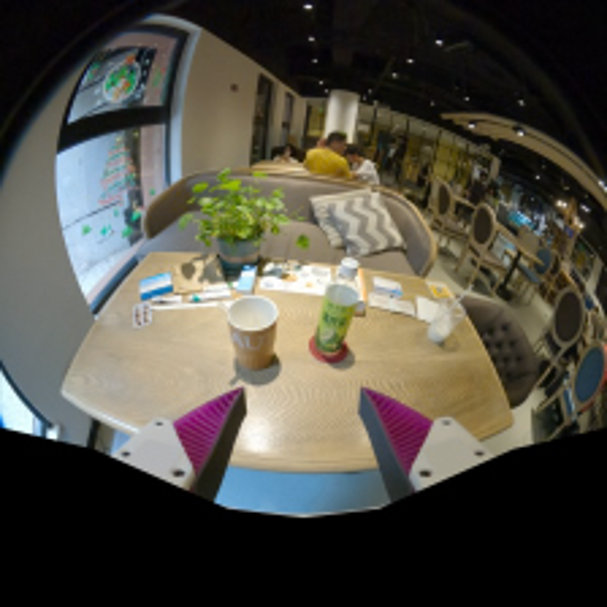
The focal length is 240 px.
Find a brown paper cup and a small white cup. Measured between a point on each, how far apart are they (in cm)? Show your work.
Brown paper cup: at (253, 331), depth ≈ 37.2 cm
Small white cup: at (440, 321), depth ≈ 54.1 cm
Offset across the image ≈ 43.4 cm
Depth offset = 54.1 − 37.2 = 16.9 cm
Straight-line distance = √(offset across the image² + depth offset²) = √(43.4² + 16.9²) = 46.6 cm
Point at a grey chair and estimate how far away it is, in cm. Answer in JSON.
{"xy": [421, 247], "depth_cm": 126.4}
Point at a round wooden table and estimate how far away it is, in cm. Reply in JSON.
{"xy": [299, 402], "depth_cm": 41.7}
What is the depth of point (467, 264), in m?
2.797
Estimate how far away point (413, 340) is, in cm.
57.6
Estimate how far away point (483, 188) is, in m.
3.825
